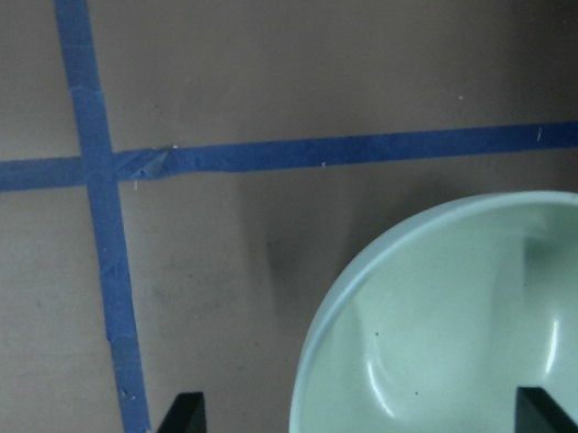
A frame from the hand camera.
lateral correction for the green bowl @ [493, 349]: right by 6 cm
jaw tips to the green bowl @ [493, 349] forward along the tool axis: 5 cm
